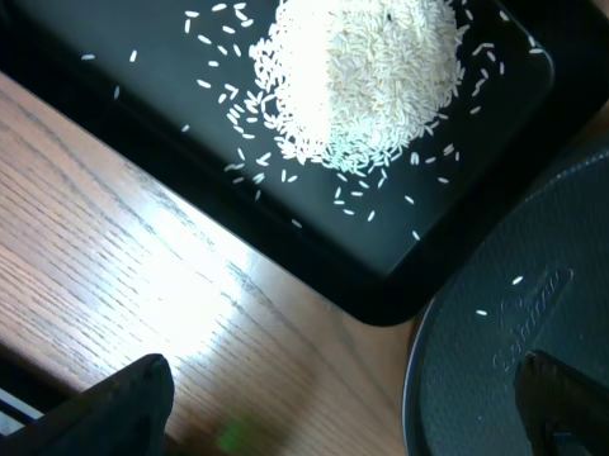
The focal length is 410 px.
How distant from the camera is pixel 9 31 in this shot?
0.704 ft

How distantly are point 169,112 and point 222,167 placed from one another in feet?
0.129

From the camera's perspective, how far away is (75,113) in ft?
0.678

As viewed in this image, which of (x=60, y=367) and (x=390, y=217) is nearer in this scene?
(x=390, y=217)

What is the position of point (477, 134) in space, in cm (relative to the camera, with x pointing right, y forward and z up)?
(9.9, 22.6, 5.3)

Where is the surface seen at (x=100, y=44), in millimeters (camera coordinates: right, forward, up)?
(-102, 217, 92)

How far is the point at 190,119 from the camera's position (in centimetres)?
22.6

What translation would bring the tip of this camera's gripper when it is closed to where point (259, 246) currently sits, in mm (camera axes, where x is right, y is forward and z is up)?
(-31, 119, 24)

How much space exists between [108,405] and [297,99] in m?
0.181

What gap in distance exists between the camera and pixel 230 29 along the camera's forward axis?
0.700 ft

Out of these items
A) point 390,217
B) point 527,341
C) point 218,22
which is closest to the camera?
point 218,22

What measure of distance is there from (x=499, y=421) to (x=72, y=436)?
292 mm

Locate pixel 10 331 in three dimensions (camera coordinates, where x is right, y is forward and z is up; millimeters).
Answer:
(-174, 262, -62)

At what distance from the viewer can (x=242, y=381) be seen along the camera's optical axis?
0.272 metres

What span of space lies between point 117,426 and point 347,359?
206mm

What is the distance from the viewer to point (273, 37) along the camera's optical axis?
8.42 inches

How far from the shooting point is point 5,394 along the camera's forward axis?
0.827ft

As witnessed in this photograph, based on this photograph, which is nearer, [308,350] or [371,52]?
[371,52]

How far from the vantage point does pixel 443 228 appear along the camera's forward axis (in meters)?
0.236

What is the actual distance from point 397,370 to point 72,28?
10.56 inches

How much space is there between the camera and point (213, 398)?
0.275 m

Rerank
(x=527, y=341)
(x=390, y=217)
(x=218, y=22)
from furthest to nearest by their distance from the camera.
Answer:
(x=527, y=341) > (x=390, y=217) > (x=218, y=22)

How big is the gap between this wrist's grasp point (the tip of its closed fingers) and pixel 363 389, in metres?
0.196

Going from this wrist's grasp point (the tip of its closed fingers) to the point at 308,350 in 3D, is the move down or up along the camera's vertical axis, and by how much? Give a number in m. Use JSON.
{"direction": "down", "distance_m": 0.045}

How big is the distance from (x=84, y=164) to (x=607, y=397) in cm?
24.9

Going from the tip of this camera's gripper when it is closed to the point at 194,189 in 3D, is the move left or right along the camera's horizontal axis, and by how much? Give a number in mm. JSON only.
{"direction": "left", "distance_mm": 64}
